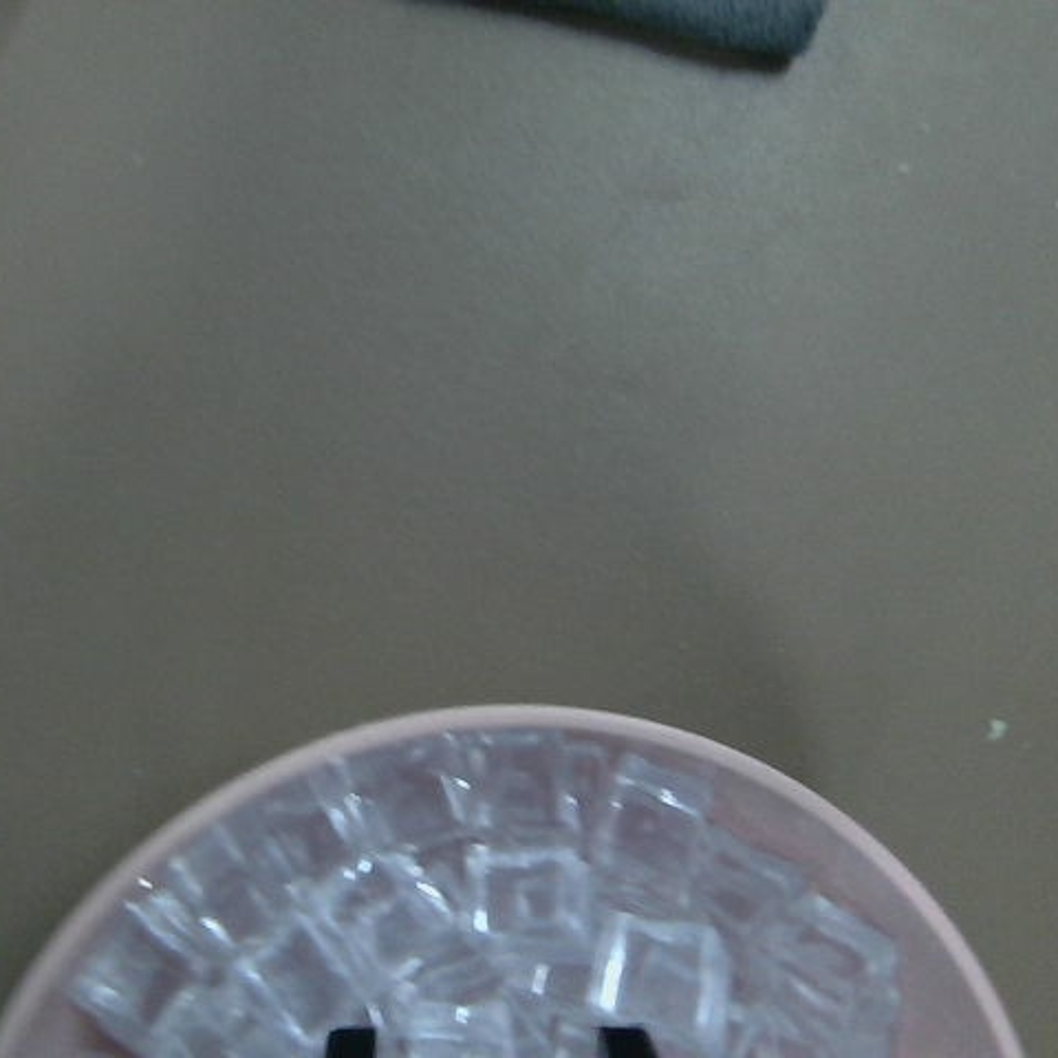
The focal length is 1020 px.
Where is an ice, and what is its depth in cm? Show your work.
Location: (657, 970)
Endpoints: (593, 974), (727, 992)
Size in pixels = √((727 - 593)² + (992 - 974)²) = 135 px
Actual size ≈ 2.8 cm
Distance from the camera = focal length × actual size / size in pixels = 1020 × 2.8 / 135 = 21.2 cm
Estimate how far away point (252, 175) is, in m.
0.27
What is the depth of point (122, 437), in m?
0.27
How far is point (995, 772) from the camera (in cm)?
28.8
